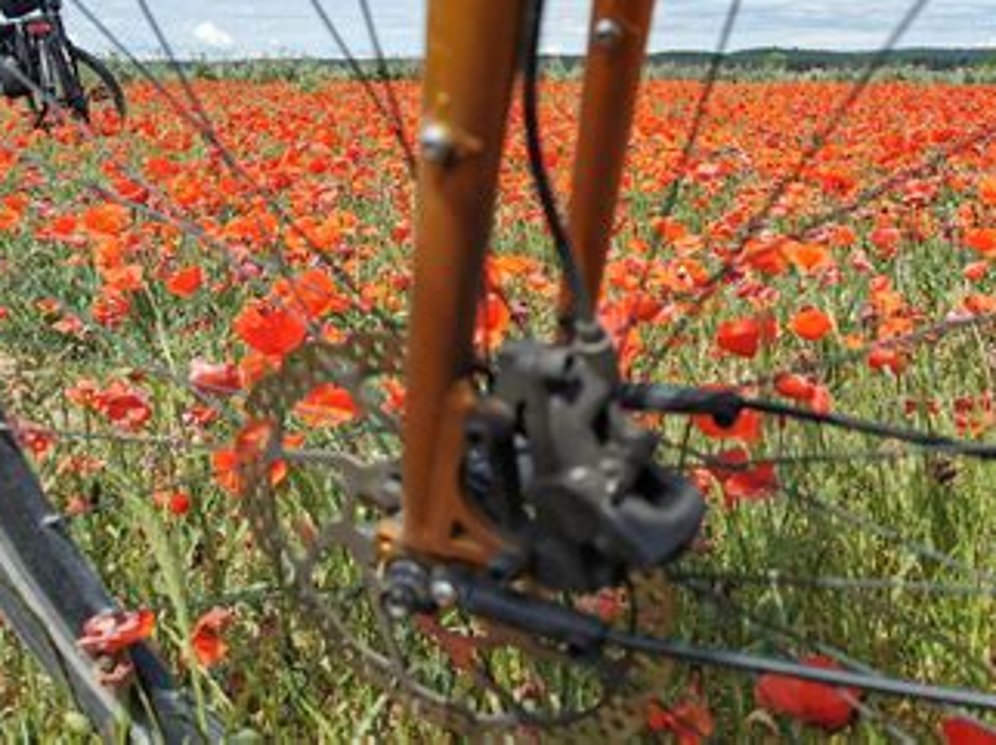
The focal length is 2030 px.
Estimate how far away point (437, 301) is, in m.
0.58
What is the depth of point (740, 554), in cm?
82.0
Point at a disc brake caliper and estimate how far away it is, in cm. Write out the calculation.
Pixel: (573, 471)
Edges: (508, 344), (626, 573)
Size in pixels = sqrt((626 - 508)^2 + (573 - 344)^2) = 258 px
Real size ≈ 7.3 cm
Depth = focal length * real size / size in pixels = 2030 * 7.3 / 258 = 57.4 cm
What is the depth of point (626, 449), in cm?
56.9
